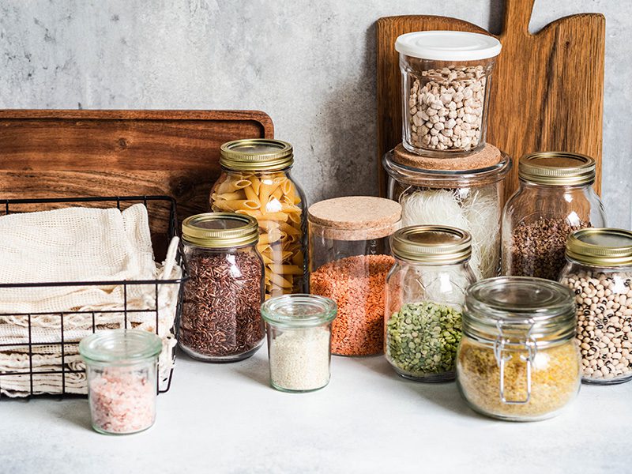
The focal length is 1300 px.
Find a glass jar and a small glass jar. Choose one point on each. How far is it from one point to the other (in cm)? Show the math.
Glass jar: at (268, 205), depth ≈ 131.9 cm
Small glass jar: at (353, 267), depth ≈ 128.1 cm
Difference in the image plane ≈ 10.5 cm
Depth difference = 131.9 − 128.1 = 3.8 cm
Distance = √(difference in the image plane² + depth difference²) = √(10.5² + 3.8²) = 11.2 cm
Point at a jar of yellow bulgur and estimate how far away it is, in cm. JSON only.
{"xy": [518, 347], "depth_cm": 112.8}
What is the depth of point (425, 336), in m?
1.215
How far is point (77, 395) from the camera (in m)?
1.201
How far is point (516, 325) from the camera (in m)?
1.129
